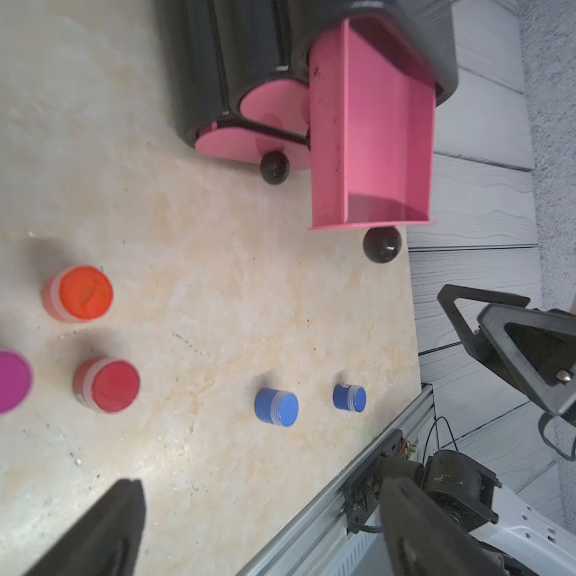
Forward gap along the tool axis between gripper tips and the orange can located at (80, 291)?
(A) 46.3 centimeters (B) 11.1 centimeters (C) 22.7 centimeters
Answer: B
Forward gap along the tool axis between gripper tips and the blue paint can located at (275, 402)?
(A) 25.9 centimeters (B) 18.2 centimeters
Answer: B
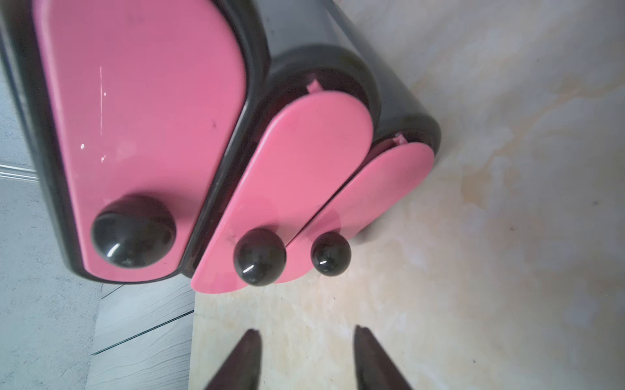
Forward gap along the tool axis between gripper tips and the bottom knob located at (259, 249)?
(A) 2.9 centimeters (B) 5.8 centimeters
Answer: A
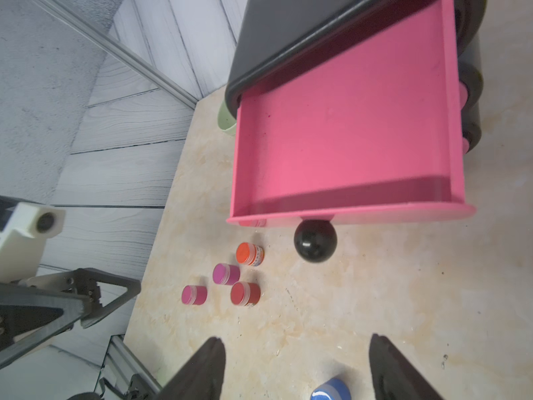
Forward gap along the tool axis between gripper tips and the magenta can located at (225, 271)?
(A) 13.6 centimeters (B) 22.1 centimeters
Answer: B
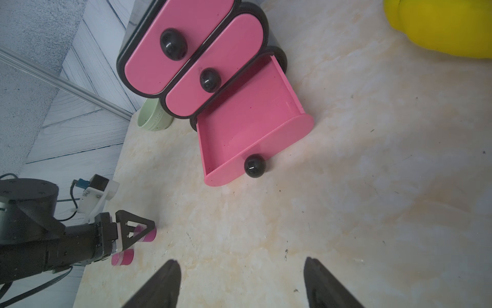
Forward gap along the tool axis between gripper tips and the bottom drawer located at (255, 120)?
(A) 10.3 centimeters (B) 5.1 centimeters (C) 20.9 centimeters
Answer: C
